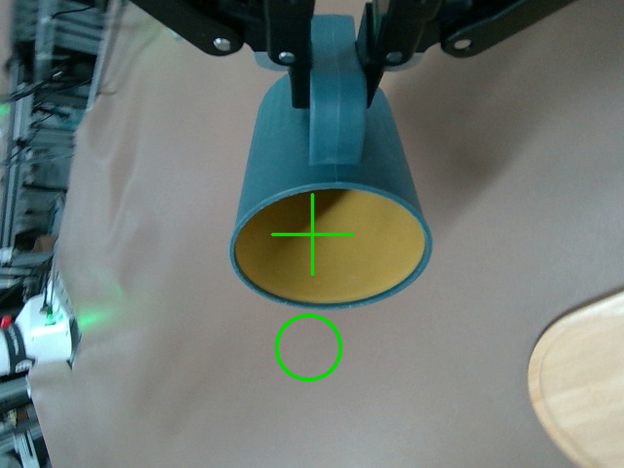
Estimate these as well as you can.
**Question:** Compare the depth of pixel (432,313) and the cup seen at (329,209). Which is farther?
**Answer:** Pixel (432,313)

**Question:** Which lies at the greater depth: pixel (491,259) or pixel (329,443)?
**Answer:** Pixel (329,443)

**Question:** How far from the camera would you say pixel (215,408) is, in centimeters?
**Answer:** 61.1 centimeters

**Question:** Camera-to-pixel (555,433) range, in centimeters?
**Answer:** 28.5 centimeters

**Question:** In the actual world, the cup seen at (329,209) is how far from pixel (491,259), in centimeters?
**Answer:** 17.4 centimeters

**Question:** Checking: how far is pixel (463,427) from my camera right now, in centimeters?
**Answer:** 34.3 centimeters

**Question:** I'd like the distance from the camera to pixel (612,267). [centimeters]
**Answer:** 26.2 centimeters

